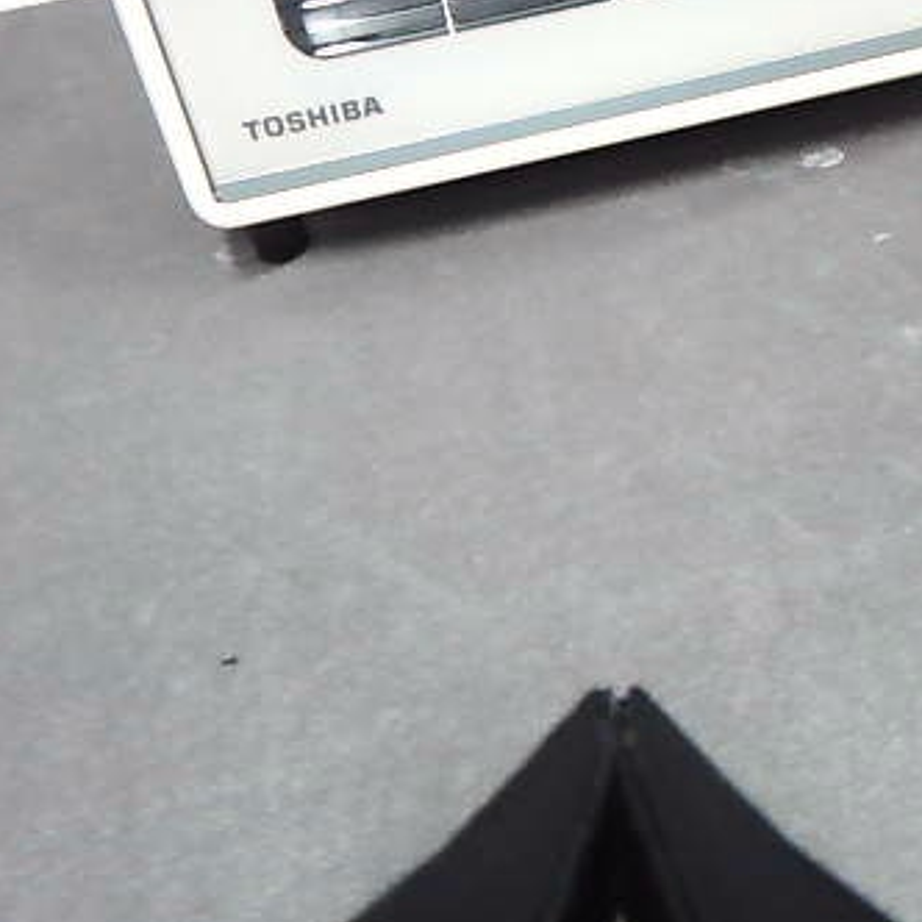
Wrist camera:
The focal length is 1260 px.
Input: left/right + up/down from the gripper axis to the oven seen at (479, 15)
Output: left: 42 mm / up: 68 mm
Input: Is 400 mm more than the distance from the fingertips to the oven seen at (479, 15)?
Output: yes
